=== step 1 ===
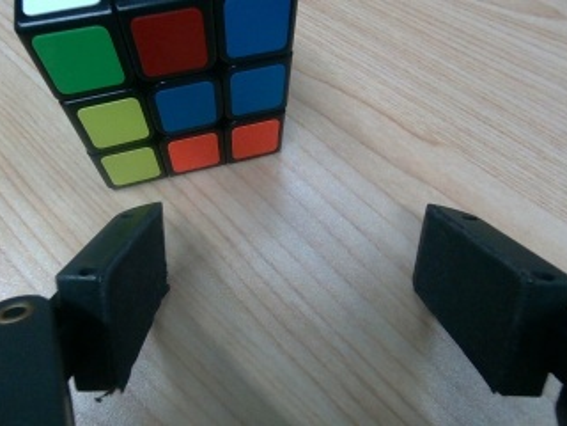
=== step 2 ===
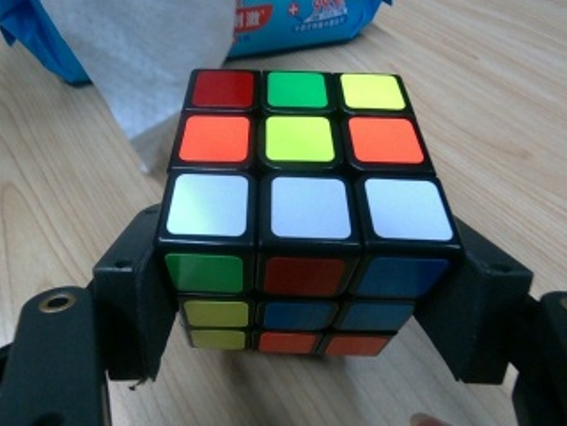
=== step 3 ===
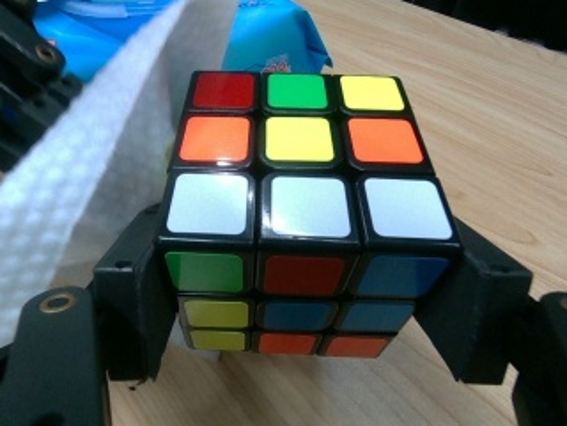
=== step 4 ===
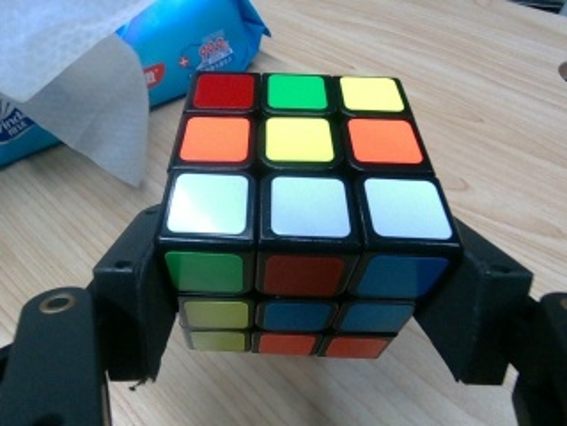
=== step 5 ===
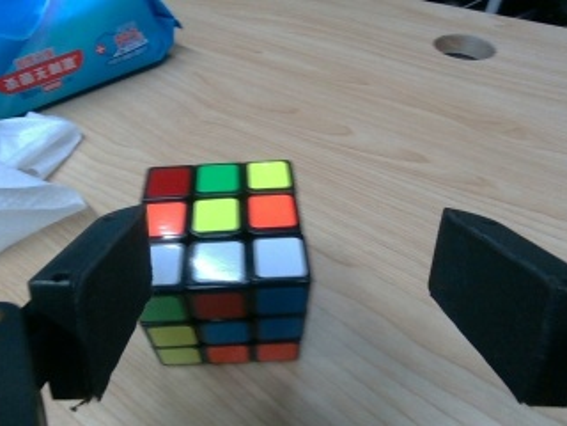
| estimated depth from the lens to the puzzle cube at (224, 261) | 4.5 in |
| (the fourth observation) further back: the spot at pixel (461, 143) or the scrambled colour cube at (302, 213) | the spot at pixel (461, 143) |
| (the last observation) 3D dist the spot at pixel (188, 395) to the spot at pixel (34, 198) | 4.7 in |
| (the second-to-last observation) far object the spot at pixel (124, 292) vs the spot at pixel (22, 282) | the spot at pixel (22, 282) |
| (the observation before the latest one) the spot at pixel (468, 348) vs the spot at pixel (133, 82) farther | the spot at pixel (133, 82) |
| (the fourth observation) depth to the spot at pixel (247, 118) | 3.1 in |
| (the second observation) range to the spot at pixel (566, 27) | 12.0 in |
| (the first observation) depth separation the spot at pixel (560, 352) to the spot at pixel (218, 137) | 1.8 in |
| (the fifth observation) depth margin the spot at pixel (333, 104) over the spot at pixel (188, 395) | 5.3 in |
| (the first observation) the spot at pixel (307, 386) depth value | 3.6 in |
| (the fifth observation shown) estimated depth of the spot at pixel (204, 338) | 5.2 in |
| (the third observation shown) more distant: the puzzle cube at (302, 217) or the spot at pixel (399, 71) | the spot at pixel (399, 71) |
